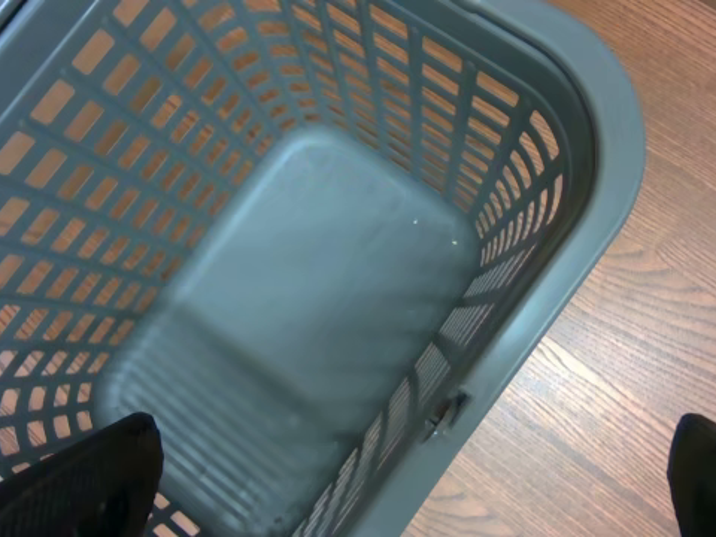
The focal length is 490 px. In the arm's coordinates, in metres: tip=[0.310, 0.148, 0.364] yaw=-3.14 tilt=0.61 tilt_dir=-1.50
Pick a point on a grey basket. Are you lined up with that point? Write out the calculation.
Grey basket: pixel (419, 126)
Where the gripper would land, going straight down: (423, 367)
Offset right in the picture ≈ -0.002 m
Offset up in the picture ≈ 0.175 m
Picture right, in the arm's axes = (cos(yaw), sin(yaw)) = (cos(-3.14), sin(-3.14)) = (-1.000, -0.002)
Picture up, in the arm's axes = (-sin(yaw), cos(yaw)) = (0.002, -1.000)
Move = offset right · picture right + offset up · picture up = -0.002 · (-1.000, -0.002) + 0.175 · (0.002, -1.000) = (0.002, -0.175) m
Target = tip + move = (0.310, 0.148) + (0.002, -0.175) = (0.312, -0.027) m
Length of the move = √(0.002² + (-0.175)²) = 0.175 m
Lined up (within 0.02 m)? 0.175 ≥ 0.02, so no
